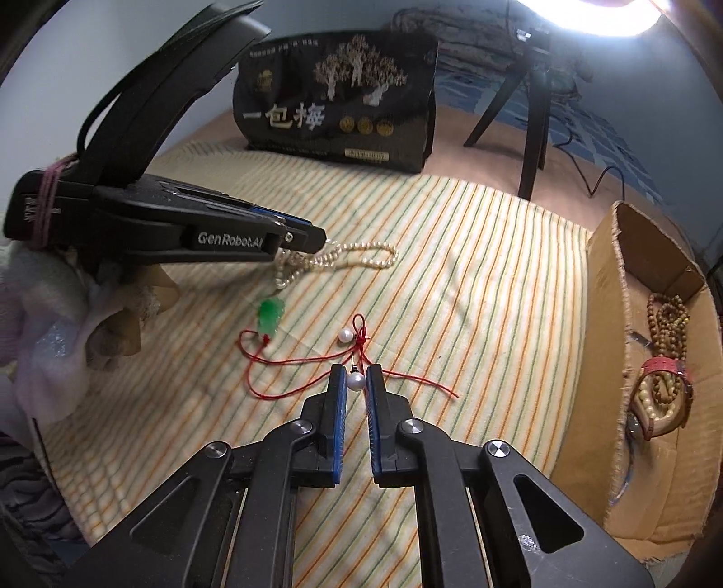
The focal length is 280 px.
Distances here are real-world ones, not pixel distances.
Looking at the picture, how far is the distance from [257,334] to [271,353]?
0.052ft

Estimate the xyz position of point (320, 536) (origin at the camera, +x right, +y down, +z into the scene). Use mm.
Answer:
(-18, 119, 102)

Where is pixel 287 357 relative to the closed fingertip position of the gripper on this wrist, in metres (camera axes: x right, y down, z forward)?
(-0.041, -0.003, 0.028)

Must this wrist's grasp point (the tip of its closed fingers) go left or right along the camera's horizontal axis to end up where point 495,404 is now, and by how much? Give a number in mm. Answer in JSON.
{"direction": "right", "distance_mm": 77}

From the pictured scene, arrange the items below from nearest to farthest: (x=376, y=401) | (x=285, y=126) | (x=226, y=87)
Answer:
(x=376, y=401) < (x=285, y=126) < (x=226, y=87)

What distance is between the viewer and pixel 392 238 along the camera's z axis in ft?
0.675

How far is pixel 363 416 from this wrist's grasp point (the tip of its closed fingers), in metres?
0.026

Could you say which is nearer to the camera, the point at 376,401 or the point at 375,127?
the point at 376,401

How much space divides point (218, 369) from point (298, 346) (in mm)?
55

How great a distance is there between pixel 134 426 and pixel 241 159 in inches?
11.80

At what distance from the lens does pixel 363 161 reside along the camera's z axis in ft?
0.855

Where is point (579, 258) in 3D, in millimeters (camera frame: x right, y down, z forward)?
(202, -38, 190)

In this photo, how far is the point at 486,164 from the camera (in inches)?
10.96

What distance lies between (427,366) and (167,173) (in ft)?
1.306

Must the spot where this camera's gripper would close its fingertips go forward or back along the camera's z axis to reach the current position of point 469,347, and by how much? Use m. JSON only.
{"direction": "forward", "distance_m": 0.025}

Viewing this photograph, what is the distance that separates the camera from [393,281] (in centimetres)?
18.4

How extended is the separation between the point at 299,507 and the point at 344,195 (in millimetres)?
237

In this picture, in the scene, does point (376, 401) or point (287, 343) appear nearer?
point (376, 401)

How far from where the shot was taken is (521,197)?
0.247 metres

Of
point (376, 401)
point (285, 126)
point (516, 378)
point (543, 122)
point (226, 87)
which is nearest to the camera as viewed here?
point (376, 401)

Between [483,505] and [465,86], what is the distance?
2.763 ft

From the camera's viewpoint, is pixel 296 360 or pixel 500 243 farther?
pixel 500 243

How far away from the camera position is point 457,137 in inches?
12.58

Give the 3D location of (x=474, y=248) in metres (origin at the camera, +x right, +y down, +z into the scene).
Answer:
(0.091, -0.040, 0.198)

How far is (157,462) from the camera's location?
0.121 m

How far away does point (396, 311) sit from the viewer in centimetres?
17.0

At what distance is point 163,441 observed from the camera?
12.9 centimetres
